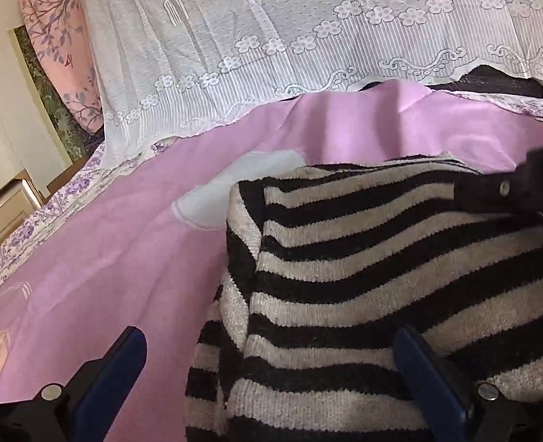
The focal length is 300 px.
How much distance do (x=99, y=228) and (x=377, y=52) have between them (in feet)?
1.823

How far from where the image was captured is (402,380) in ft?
0.288

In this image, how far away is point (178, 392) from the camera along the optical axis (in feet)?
0.487

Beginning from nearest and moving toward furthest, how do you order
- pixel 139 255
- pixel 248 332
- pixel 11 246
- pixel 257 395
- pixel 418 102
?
pixel 257 395
pixel 248 332
pixel 139 255
pixel 418 102
pixel 11 246

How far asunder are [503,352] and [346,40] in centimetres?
58.0

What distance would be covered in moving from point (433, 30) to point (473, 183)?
489 mm

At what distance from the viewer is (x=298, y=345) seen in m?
0.109

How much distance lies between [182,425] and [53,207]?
0.645 meters

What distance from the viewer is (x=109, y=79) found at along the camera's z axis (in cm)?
63.7

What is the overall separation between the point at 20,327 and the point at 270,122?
0.473 m

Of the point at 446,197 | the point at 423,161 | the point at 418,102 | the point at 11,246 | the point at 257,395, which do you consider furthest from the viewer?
the point at 11,246

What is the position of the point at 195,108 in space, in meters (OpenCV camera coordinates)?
(-0.168, -0.255, 0.624)

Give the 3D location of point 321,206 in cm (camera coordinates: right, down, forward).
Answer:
(2.9, -0.8, 17.4)

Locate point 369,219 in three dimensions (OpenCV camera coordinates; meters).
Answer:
(0.053, -0.002, 0.155)

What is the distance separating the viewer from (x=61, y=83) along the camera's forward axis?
37.09 inches

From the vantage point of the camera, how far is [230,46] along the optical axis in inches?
21.95

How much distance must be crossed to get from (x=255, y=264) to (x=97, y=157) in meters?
0.743

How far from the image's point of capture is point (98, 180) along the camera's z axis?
0.613 meters

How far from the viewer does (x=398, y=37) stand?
44.7cm

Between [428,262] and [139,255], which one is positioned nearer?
[428,262]

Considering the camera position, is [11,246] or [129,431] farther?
[11,246]

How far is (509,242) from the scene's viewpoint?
98 mm

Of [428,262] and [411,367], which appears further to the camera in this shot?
[428,262]
